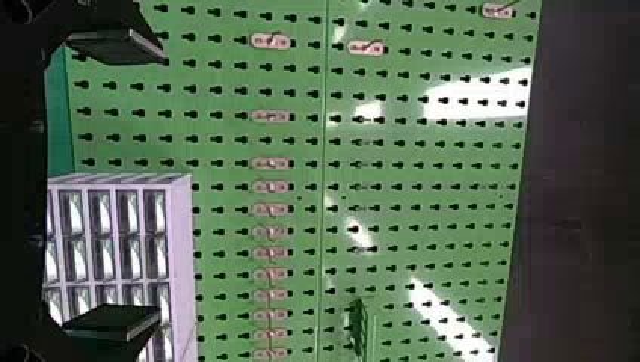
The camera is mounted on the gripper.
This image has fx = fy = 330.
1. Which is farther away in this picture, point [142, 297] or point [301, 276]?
Point [301, 276].
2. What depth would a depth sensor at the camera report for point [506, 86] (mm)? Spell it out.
Seven hundred fifty-two millimetres.
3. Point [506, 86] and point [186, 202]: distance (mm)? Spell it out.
Seven hundred fifty-two millimetres.
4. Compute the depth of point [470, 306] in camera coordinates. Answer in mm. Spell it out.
Eight hundred thirty millimetres.
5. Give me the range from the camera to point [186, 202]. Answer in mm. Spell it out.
Six hundred thirty-four millimetres.
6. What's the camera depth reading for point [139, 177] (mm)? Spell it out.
Six hundred five millimetres.
